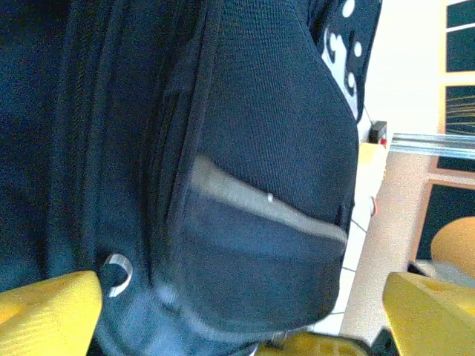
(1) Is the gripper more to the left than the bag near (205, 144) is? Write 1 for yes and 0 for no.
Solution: 0
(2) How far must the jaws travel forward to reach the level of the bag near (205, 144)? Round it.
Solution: Roughly 0.05 m.
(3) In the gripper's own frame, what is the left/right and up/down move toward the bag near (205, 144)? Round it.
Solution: Left 0.01 m, up 0.03 m.
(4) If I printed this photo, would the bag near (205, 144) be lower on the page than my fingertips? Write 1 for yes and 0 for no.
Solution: 0.
